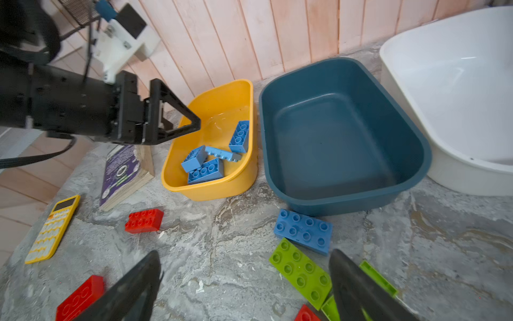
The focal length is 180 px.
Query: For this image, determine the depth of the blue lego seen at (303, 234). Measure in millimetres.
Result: 209 mm
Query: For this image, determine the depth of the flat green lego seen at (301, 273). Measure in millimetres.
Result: 190 mm
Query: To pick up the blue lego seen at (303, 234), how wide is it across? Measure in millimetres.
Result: 31 mm
